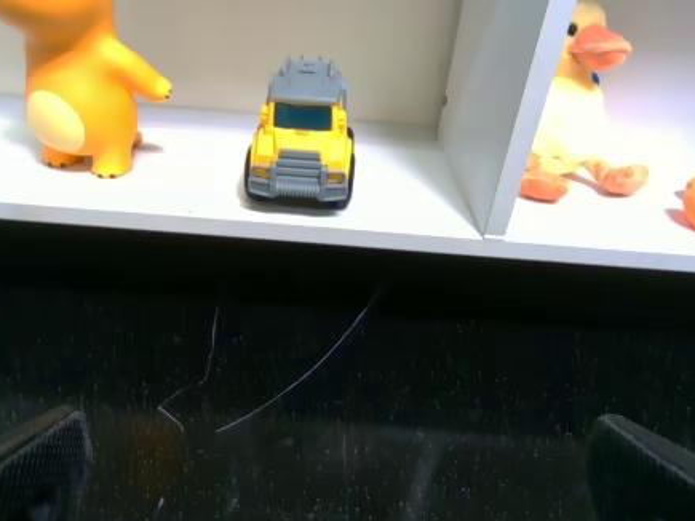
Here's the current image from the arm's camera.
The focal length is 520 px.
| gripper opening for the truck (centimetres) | 5.2 |
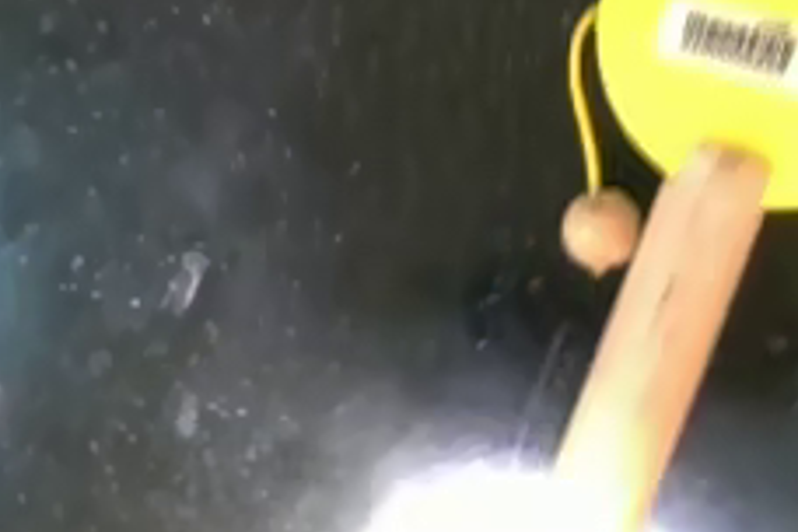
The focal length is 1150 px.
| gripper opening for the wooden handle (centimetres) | 1.5 |
